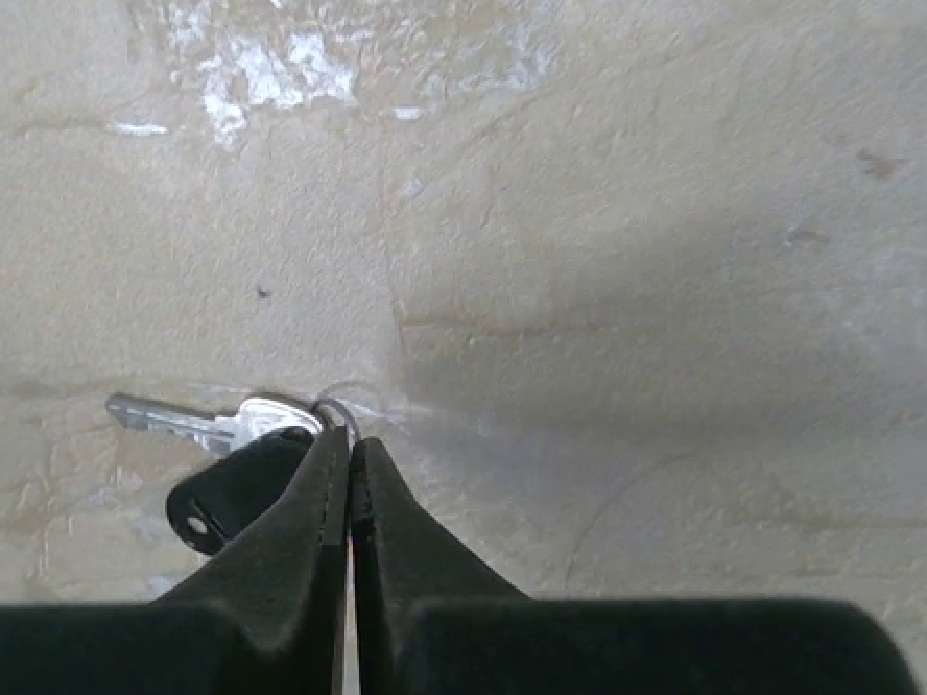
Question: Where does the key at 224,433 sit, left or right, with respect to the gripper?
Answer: left

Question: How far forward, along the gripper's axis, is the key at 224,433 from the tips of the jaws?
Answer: roughly 0.020 meters

